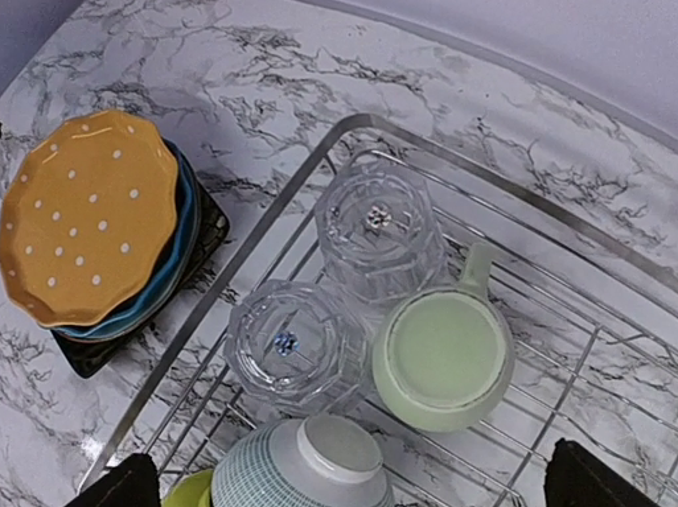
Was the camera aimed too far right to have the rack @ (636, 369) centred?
No.
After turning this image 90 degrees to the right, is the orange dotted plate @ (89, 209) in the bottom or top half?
Top.
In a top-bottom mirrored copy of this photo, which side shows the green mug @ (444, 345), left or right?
Right.
